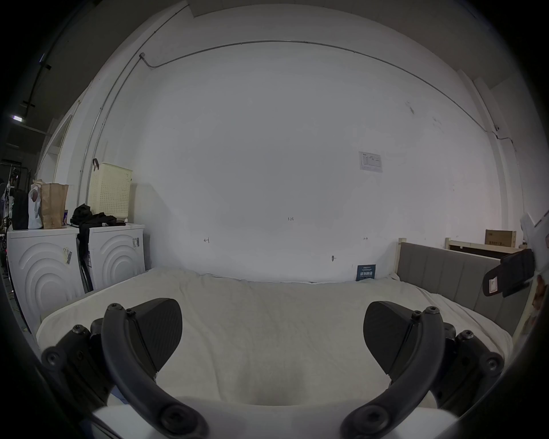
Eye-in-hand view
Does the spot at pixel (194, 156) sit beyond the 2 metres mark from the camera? no
